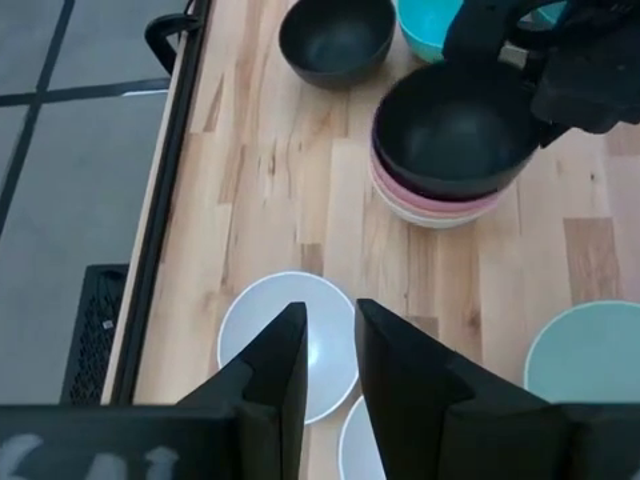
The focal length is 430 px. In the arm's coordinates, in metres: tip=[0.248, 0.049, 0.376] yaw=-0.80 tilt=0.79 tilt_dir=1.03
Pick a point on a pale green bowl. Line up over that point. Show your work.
Pale green bowl: pixel (618, 352)
Spot straight below the gripper: (392, 404)
Offset right in the picture ≈ 0.202 m
Offset up in the picture ≈ 0.036 m
Picture right, in the arm's axes = (cos(yaw), sin(yaw)) = (cos(-0.80), sin(-0.80)) = (0.697, -0.717)
Picture up, in the arm's axes = (-sin(yaw), cos(yaw)) = (0.717, 0.697)
Move = offset right × picture right + offset up × picture up = 0.202 × (0.697, -0.717) + 0.036 × (0.717, 0.697) = (0.167, -0.120) m
Target = tip + move = (0.248, 0.049) + (0.167, -0.120) = (0.415, -0.071) m
Length of the move = √(0.167² + (-0.120)²) = 0.206 m
Already lined up (within 0.02 m)? 0.206 ≥ 0.02, so no
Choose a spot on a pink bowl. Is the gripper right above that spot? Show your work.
Pink bowl: pixel (434, 206)
Spot straight below the gripper: (392, 404)
Offset right in the picture ≈ 0.058 m
Offset up in the picture ≈ 0.165 m
Picture right, in the arm's axes = (cos(yaw), sin(yaw)) = (cos(-0.80), sin(-0.80)) = (0.697, -0.717)
Picture up, in the arm's axes = (-sin(yaw), cos(yaw)) = (0.717, 0.697)
Move = offset right × picture right + offset up × picture up = 0.058 × (0.697, -0.717) + 0.165 × (0.717, 0.697) = (0.159, 0.073) m
Target = tip + move = (0.248, 0.049) + (0.159, 0.073) = (0.407, 0.122) m
Length of the move = √(0.159² + 0.073²) = 0.175 m
Lined up (within 0.02 m)? 0.175 ≥ 0.02, so no
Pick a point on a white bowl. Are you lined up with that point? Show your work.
White bowl: pixel (286, 287)
Spot straight below the gripper: (392, 404)
Offset right in the picture ≈ -0.098 m
Offset up in the picture ≈ 0.117 m
Picture right, in the arm's axes = (cos(yaw), sin(yaw)) = (cos(-0.80), sin(-0.80)) = (0.697, -0.717)
Picture up, in the arm's axes = (-sin(yaw), cos(yaw)) = (0.717, 0.697)
Move = offset right × picture right + offset up × picture up = -0.098 × (0.697, -0.717) + 0.117 × (0.717, 0.697) = (0.016, 0.152) m
Target = tip + move = (0.248, 0.049) + (0.016, 0.152) = (0.264, 0.201) m
Length of the move = √(0.016² + 0.152²) = 0.153 m
Lined up (within 0.02 m)? 0.153 ≥ 0.02, so no
